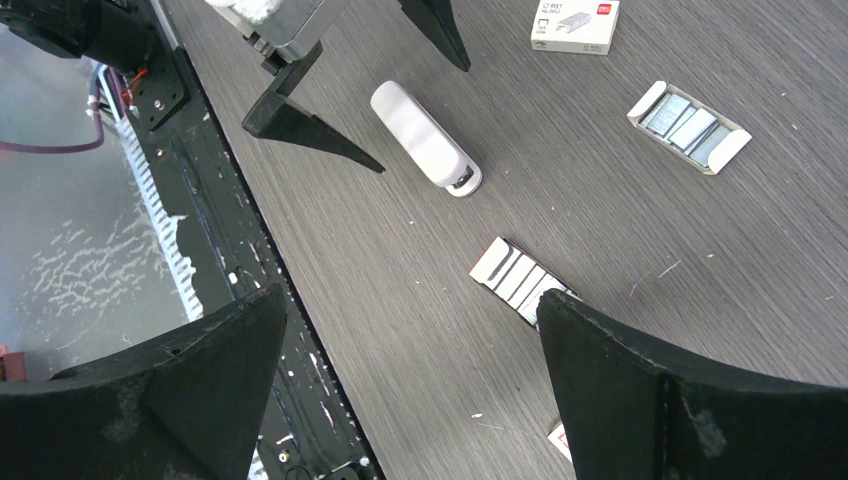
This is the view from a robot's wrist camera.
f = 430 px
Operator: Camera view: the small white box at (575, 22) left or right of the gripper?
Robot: right
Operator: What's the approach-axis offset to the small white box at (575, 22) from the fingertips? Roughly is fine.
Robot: 9 in
